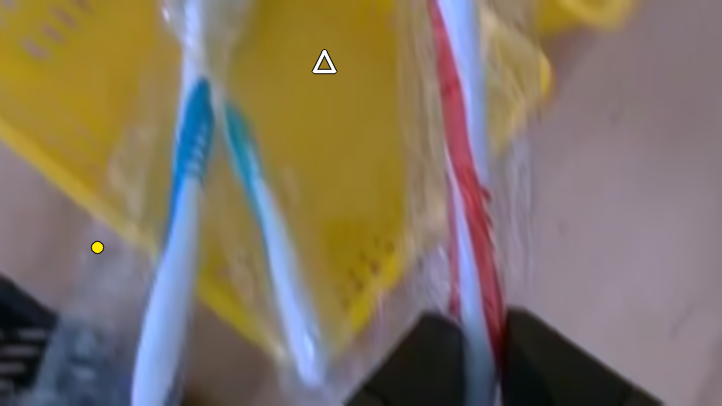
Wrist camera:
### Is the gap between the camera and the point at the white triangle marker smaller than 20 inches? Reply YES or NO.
YES.

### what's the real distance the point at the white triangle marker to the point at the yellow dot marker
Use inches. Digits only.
4.1

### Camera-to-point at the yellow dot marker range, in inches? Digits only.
9.1

